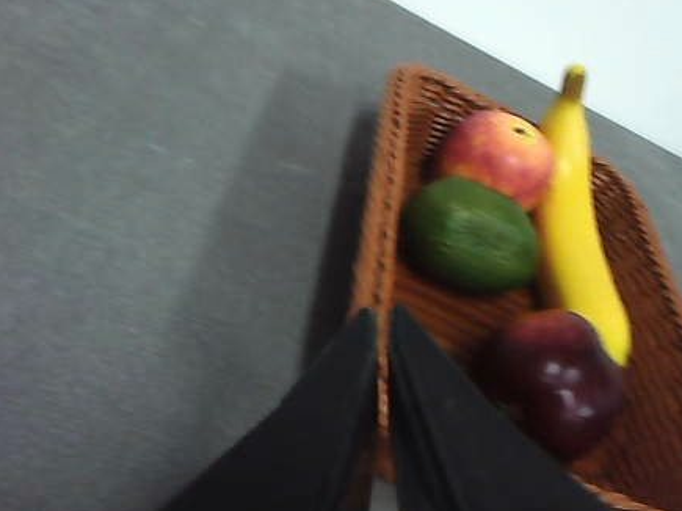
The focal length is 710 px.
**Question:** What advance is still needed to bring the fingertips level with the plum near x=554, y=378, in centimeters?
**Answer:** Approximately 13.8 centimeters

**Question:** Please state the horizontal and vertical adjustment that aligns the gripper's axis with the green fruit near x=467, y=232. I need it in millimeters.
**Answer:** 42 millimeters right; 91 millimeters down

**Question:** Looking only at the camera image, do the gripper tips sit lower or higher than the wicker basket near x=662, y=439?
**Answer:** Higher

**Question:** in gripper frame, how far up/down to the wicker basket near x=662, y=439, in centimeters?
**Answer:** 17.4 centimeters down

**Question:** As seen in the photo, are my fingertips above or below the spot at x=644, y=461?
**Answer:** Above

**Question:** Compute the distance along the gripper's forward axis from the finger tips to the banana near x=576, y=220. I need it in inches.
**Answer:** Approximately 11.2 inches

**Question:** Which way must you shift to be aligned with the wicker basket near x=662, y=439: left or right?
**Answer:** Right

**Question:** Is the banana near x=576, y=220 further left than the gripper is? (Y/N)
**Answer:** N

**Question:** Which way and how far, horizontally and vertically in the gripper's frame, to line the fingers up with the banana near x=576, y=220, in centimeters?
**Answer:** 11.5 centimeters right; 11.5 centimeters down

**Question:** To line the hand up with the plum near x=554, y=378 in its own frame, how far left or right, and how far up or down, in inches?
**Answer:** 2.7 inches right; 4.6 inches down

